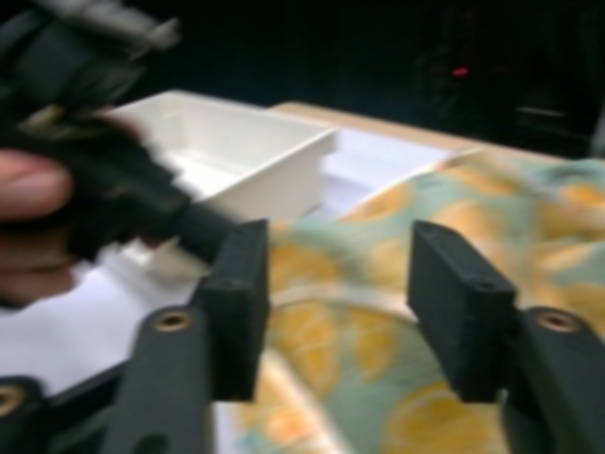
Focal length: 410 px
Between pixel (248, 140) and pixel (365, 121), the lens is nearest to pixel (248, 140).
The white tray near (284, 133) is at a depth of 44.6 centimeters.
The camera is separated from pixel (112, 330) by 30.9 centimeters.
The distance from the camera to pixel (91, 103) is 18.3 centimeters.
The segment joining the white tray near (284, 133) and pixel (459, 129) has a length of 188.8 centimeters.
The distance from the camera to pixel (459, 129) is 209.5 centimeters.
